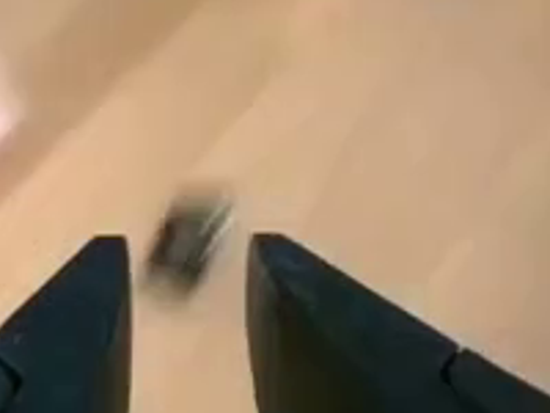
The clip @ (x=191, y=235) — depth?
335 mm

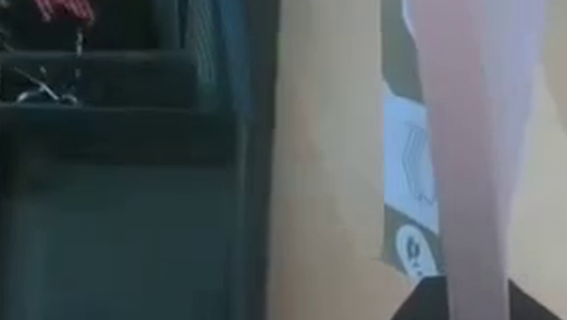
The spot at (x=63, y=67) — depth?
229 mm

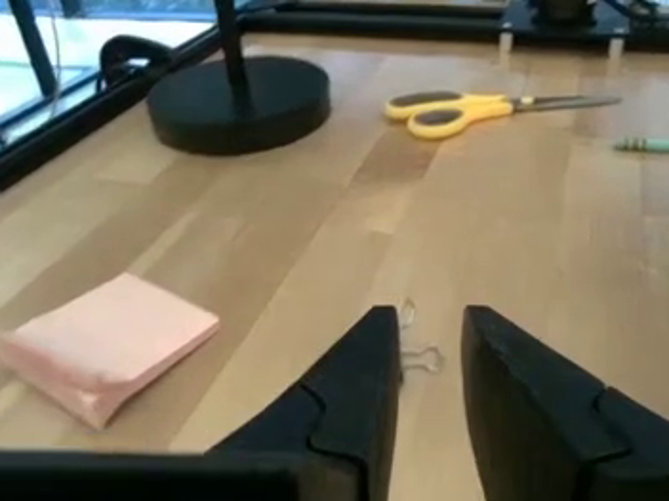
The spot at (x=185, y=421) — depth?
279 mm

